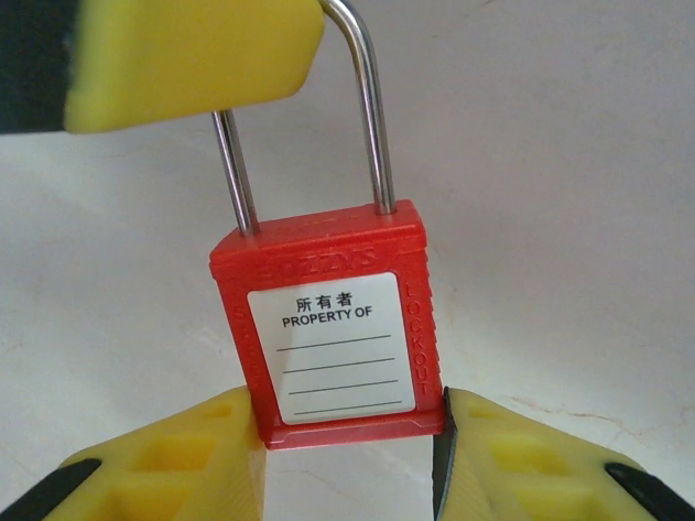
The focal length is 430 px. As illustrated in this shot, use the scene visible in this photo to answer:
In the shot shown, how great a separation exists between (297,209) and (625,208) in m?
0.12

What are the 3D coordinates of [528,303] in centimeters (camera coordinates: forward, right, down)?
(15.8, 6.6, 1.6)

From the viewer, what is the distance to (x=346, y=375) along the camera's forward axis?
0.08m

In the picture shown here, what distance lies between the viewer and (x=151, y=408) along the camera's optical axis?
7.89 inches

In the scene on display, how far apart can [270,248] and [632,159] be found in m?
0.14

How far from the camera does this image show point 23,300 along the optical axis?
0.714 ft

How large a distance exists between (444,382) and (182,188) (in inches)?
5.45

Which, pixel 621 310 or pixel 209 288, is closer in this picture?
pixel 621 310

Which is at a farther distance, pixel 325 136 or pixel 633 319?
pixel 325 136

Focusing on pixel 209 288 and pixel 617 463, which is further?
pixel 209 288

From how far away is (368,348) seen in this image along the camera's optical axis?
0.261ft

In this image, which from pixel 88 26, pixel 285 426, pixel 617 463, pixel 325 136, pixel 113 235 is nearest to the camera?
pixel 88 26

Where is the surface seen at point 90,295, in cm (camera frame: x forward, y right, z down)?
(20.7, -12.4, 1.7)

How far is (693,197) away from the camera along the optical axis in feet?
0.47

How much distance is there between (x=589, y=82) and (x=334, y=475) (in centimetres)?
17.9

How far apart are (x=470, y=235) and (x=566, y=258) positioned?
3.4 cm

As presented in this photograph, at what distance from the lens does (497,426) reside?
7.4cm

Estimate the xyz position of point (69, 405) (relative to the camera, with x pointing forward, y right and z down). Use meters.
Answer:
(0.213, -0.138, 0.072)

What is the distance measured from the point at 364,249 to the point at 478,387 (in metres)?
0.11

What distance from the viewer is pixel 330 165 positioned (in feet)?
0.57

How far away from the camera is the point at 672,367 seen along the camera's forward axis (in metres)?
0.15

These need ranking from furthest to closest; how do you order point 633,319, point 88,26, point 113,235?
point 113,235
point 633,319
point 88,26

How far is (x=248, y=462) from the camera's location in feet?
0.24
